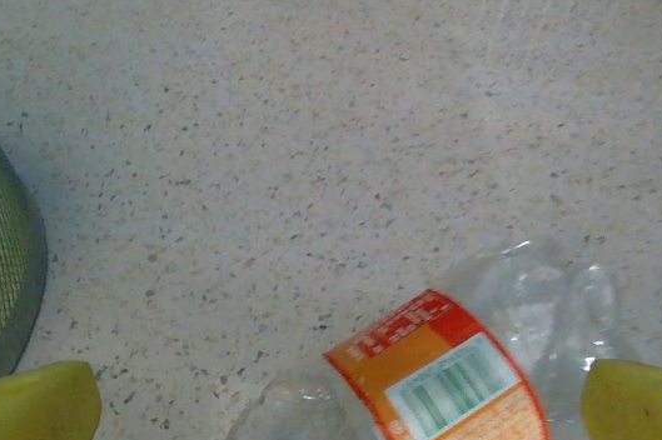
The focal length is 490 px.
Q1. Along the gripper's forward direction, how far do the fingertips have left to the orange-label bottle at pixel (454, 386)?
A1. About 1.0 in.

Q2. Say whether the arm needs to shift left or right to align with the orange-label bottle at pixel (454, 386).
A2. Right.

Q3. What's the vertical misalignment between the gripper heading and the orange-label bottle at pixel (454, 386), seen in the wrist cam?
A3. Down: 1.1 in.

